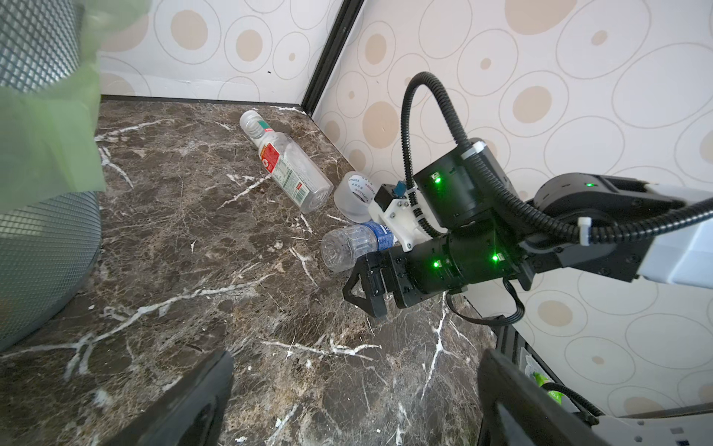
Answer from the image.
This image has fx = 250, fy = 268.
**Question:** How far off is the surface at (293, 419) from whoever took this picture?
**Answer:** 0.263 metres

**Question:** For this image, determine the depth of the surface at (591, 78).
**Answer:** 0.403 metres

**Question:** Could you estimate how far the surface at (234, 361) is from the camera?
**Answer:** 0.265 metres

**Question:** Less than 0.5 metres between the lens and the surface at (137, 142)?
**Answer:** Yes

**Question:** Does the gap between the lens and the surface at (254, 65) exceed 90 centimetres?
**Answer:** No

